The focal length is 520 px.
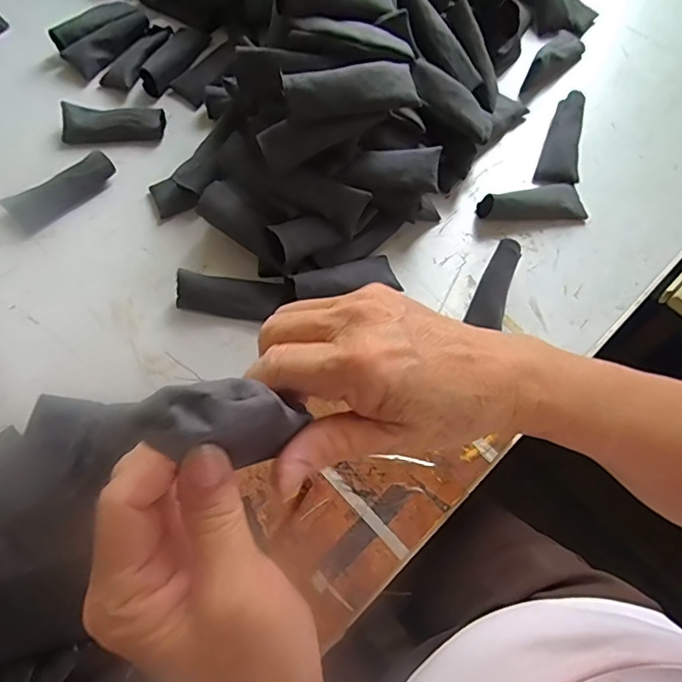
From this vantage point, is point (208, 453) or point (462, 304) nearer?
point (208, 453)

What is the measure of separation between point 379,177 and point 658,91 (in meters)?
0.37

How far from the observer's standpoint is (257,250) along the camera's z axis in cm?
47.3

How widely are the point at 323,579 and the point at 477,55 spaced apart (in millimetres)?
499

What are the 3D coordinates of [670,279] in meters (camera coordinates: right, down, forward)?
(0.316, -0.059, 0.496)

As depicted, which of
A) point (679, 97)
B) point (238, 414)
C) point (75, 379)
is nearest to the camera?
point (238, 414)

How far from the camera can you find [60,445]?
422mm

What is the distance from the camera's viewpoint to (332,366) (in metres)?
0.20

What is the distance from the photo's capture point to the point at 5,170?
544 millimetres

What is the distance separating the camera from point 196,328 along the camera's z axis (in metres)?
0.47

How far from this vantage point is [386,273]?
0.48 metres

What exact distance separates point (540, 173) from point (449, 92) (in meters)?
0.14

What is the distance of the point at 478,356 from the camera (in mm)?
219

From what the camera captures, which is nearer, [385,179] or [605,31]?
[385,179]

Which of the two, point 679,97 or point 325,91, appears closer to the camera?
point 325,91

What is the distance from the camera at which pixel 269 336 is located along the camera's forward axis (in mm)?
221

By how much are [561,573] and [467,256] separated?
0.956 feet

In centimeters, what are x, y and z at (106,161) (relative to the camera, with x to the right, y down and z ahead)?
(-23.6, -18.0, 52.1)

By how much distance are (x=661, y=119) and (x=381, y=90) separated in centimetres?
36.6

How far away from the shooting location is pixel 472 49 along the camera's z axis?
51.0cm

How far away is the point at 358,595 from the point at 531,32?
0.66 m

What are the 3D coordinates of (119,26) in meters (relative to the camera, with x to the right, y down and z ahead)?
(-0.255, -0.361, 0.595)

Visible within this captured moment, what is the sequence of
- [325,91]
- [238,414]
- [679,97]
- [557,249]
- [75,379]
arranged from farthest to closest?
[679,97]
[557,249]
[75,379]
[325,91]
[238,414]
